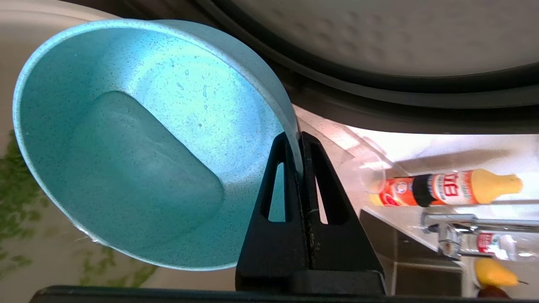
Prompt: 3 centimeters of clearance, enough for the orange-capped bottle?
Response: no

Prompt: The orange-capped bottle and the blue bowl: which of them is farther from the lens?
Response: the orange-capped bottle

